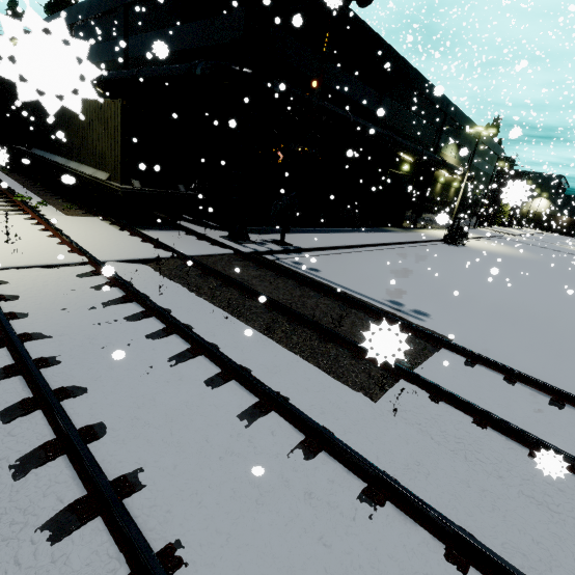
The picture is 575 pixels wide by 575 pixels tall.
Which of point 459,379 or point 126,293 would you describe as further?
point 126,293

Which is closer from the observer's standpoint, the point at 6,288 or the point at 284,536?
the point at 284,536

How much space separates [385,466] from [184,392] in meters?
2.69

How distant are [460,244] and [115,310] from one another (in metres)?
28.4

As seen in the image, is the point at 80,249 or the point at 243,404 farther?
the point at 80,249

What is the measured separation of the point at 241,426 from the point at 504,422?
12.4 ft

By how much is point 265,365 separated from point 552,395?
533 centimetres

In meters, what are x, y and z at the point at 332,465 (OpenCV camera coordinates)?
(0.51, 1.99, 3.69)

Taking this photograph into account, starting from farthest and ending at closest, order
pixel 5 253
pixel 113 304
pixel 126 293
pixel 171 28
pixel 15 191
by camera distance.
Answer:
pixel 171 28, pixel 15 191, pixel 5 253, pixel 126 293, pixel 113 304

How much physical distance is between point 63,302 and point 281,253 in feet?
26.7

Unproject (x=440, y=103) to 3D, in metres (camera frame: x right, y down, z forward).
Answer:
(12.39, -14.85, 26.35)

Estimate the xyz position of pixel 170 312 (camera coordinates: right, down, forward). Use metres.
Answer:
(-2.26, 0.50, 6.57)

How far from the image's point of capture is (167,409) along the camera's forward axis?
4.17 meters

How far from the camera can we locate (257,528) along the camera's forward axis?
2.96 metres

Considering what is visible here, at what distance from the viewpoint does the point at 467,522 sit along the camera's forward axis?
3284 millimetres

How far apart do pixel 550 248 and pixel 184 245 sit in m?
47.7

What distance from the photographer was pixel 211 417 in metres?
4.16

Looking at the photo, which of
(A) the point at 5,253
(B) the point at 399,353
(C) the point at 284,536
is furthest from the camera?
(A) the point at 5,253

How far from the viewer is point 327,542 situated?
2920mm

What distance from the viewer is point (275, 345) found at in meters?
6.30

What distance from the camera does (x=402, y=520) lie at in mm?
3216

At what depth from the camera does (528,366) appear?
7.35 m

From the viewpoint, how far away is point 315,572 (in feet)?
8.82
